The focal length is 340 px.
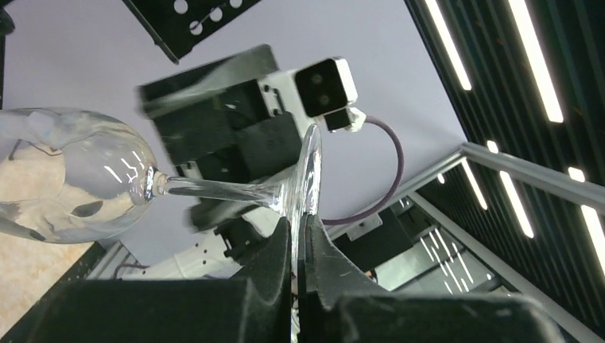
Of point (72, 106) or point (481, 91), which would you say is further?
point (481, 91)

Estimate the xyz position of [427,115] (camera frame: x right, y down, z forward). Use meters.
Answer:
(0.325, -0.145, 0.895)

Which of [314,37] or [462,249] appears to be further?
[462,249]

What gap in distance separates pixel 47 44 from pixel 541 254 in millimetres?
4149

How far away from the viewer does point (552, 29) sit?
6.275 ft

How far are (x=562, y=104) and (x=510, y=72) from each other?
43.3cm

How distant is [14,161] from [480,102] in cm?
336.4

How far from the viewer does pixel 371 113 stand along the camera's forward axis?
34.52 inches

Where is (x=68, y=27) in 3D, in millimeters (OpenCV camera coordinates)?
(-513, -316, 749)

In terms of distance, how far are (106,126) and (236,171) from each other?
11.9 cm

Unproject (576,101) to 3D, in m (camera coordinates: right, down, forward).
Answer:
(1.647, -0.420, 2.051)

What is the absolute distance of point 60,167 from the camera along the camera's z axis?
0.14 meters

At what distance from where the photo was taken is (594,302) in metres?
3.01

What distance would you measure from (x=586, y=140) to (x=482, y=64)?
900 millimetres

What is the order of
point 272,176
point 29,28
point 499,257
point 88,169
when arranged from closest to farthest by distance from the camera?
point 88,169 < point 272,176 < point 29,28 < point 499,257

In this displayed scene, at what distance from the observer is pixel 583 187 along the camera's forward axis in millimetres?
579

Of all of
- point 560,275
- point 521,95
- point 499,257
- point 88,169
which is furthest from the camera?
point 499,257

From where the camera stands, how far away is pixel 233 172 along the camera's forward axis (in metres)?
0.27

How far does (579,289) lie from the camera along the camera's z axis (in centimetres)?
310.6

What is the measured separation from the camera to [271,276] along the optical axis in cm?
8.0

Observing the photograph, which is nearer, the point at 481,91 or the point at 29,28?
the point at 29,28

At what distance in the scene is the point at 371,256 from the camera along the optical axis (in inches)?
41.04

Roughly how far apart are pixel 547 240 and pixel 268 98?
379.8cm
